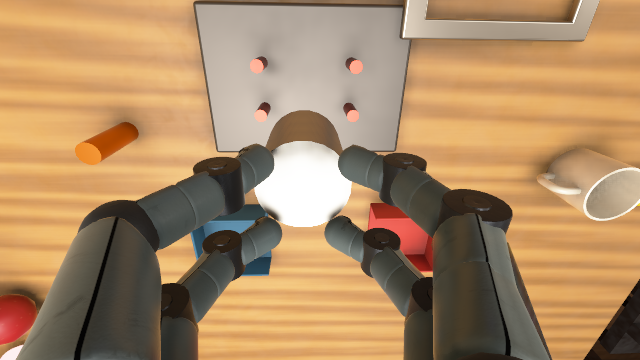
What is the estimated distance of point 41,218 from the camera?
0.500 metres

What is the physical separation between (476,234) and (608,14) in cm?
53.6

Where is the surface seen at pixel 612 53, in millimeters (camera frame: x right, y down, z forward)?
(419, -181, 415)

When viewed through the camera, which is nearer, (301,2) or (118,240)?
(118,240)

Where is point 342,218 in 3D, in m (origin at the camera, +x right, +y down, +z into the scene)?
(0.011, 0.019, 0.140)

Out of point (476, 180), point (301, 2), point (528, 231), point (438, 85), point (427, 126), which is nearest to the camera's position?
point (301, 2)

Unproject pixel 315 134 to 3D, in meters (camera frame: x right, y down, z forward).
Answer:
(-0.002, -0.022, 0.139)

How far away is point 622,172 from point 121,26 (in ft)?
2.459

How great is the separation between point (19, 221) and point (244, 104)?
0.458 meters

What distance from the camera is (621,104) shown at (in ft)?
1.476

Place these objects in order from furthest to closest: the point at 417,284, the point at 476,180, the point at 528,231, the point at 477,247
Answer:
the point at 528,231 > the point at 476,180 > the point at 417,284 > the point at 477,247

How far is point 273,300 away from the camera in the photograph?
2.014 ft

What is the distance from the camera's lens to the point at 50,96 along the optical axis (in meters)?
0.410

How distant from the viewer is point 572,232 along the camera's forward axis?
0.563 m

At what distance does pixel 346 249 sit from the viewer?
0.131 meters

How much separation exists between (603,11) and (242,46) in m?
0.485

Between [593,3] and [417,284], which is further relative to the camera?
[593,3]

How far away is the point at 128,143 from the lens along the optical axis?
1.378ft

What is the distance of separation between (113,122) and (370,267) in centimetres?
46.7

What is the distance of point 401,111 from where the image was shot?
428mm

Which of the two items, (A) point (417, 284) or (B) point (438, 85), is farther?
(B) point (438, 85)

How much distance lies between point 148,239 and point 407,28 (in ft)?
1.270

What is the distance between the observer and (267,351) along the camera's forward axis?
691 mm
